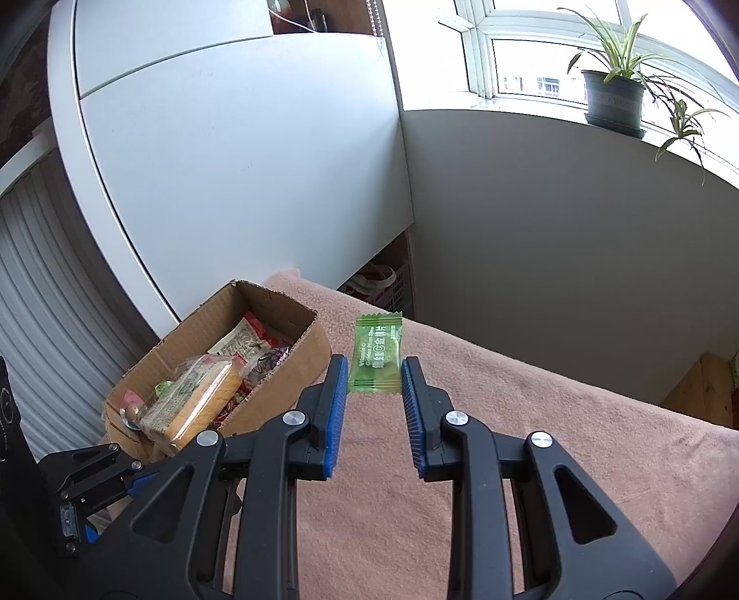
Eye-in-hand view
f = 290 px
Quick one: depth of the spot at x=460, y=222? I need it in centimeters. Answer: approx. 69.2 centimeters
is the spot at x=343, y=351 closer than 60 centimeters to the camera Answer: yes
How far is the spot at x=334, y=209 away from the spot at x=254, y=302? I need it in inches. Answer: approx. 10.7 inches
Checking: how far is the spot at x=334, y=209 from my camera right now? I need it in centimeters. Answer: approx. 54.4 centimeters
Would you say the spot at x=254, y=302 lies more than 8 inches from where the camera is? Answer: yes
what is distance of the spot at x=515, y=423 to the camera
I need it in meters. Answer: approx. 0.207 meters
